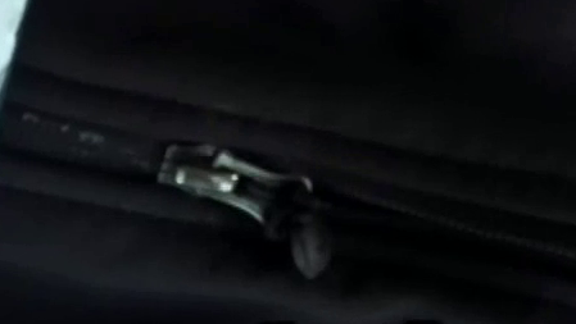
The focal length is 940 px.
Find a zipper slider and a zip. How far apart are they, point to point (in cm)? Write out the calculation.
Zipper slider: pixel (205, 172), depth ~ 16.9 cm
Zip: pixel (291, 204), depth ~ 17.3 cm
Difference in the image plane ~ 1.7 cm
Depth difference = 17.3 - 16.9 = 0.4 cm
Distance = sqrt(difference in the image plane**2 + depth difference**2) = sqrt(1.7**2 + 0.4**2) = 1.7 cm
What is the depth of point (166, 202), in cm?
17.2
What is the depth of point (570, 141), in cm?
17.0
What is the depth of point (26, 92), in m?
0.160
